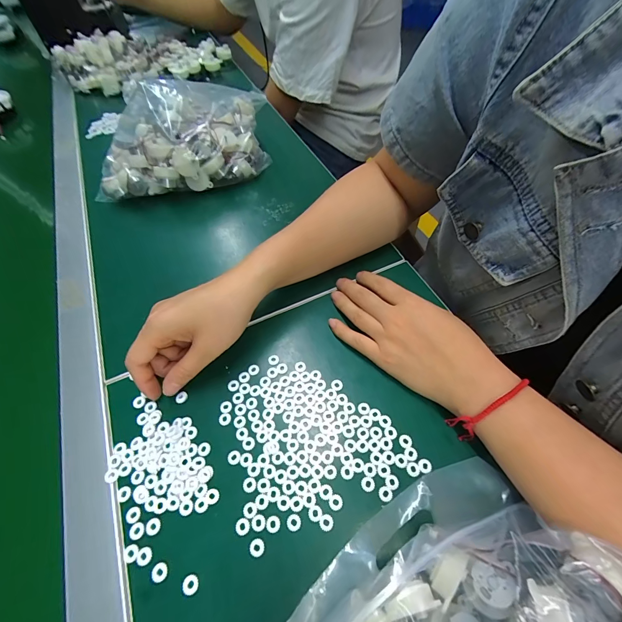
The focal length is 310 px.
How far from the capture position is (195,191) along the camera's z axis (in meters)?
0.446

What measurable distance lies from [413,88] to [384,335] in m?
0.218

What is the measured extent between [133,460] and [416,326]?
0.270m

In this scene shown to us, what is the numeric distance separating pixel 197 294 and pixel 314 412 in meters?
0.147

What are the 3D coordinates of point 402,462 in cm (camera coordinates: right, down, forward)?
(7.6, 12.5, 25.5)

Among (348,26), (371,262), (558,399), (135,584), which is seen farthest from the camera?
(348,26)

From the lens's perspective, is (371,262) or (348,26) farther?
(348,26)

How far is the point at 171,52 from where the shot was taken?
0.701 meters

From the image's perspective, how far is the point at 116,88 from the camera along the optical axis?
61.8cm

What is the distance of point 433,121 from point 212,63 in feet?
2.082

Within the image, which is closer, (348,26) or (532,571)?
(532,571)

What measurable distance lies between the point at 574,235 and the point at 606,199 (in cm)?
2.2

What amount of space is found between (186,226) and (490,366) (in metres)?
0.395

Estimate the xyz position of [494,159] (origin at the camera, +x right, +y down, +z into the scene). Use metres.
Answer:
(0.133, -0.110, 0.225)

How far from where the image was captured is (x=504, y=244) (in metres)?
0.235

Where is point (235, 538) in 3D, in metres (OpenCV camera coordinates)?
(-0.057, 0.170, 0.232)

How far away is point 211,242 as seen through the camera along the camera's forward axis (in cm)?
40.8

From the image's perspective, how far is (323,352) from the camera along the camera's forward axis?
31.3 cm

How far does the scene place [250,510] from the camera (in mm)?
240

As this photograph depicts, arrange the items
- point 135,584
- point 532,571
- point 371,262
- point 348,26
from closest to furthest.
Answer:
point 532,571
point 135,584
point 371,262
point 348,26

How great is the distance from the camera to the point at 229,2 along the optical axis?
0.768 metres

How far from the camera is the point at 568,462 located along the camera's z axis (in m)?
0.203

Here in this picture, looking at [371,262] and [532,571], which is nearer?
[532,571]
